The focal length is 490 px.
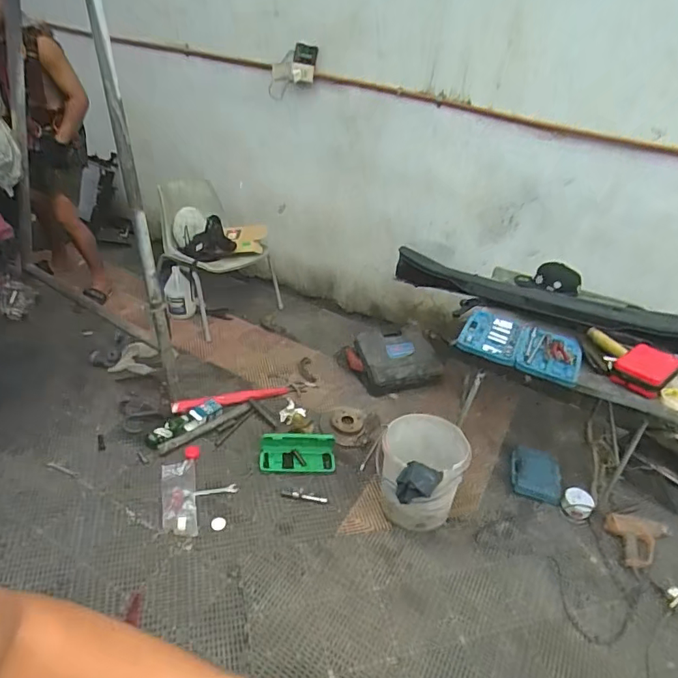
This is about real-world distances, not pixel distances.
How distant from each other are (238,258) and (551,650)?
2.019 m

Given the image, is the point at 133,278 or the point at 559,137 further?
the point at 133,278

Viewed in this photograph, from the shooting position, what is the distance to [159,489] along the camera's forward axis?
176.5 centimetres

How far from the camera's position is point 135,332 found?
2.024 metres

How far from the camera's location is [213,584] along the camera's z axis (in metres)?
1.532

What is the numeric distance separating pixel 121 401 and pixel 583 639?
186.4 centimetres

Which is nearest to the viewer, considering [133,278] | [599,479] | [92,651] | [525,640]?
[92,651]

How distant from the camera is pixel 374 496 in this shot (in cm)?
186.3

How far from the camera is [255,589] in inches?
59.68

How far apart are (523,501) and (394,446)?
62.7 cm

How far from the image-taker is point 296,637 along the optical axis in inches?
56.75

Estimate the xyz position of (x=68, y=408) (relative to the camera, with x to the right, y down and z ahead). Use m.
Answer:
(-1.098, 0.282, 2.008)

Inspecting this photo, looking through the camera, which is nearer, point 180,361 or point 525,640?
point 525,640

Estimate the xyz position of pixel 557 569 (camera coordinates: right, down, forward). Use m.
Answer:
(0.716, 0.755, 1.618)

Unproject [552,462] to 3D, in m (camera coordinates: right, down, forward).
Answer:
(0.896, 0.519, 2.075)

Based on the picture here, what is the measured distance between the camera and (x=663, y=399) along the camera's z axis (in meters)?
1.545

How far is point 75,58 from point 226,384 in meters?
1.521

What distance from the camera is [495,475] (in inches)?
79.86

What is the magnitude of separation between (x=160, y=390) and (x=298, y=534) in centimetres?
88.6

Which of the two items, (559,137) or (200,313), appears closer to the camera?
(559,137)

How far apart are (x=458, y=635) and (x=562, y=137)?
77.21 inches

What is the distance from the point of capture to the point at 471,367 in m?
2.415

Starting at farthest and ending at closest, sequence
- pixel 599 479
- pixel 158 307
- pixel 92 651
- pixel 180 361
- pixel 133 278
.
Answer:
pixel 133 278
pixel 180 361
pixel 599 479
pixel 158 307
pixel 92 651
